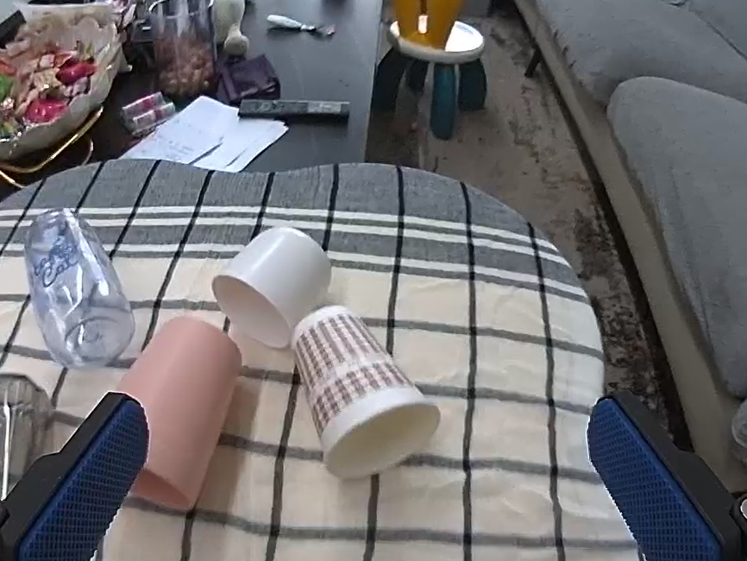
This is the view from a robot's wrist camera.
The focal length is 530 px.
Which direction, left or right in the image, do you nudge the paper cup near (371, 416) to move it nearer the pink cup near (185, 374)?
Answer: left
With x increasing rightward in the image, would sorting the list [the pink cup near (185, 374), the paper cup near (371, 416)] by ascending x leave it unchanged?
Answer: yes
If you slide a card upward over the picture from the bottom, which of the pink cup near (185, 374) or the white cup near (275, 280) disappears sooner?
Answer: the pink cup
